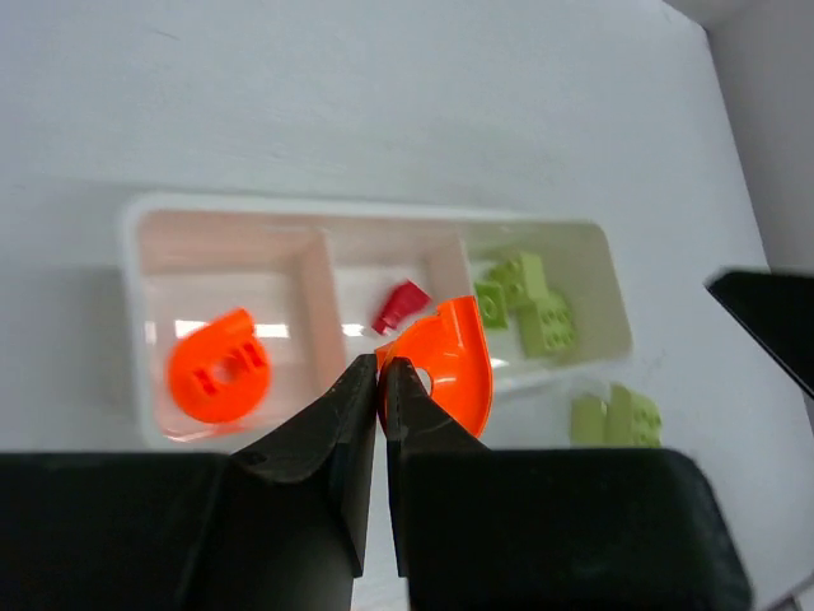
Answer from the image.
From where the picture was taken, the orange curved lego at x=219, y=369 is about 225mm away.
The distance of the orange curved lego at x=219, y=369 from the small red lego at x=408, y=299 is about 111mm.
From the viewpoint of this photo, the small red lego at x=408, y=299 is 287mm away.
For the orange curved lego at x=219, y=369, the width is 44mm.
